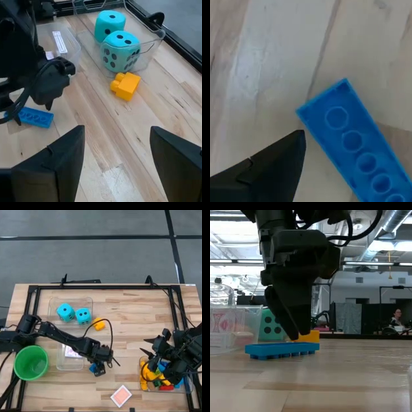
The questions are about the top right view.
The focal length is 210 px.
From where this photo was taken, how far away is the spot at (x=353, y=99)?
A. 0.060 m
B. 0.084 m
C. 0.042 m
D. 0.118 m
D
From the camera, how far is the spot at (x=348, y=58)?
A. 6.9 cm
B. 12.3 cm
B
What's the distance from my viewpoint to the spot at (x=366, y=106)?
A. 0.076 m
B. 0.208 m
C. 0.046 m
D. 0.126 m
D
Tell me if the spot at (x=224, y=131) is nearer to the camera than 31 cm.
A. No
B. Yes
B
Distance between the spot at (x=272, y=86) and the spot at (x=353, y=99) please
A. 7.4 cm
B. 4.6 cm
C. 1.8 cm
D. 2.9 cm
B
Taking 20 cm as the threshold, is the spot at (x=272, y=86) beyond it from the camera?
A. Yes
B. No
B
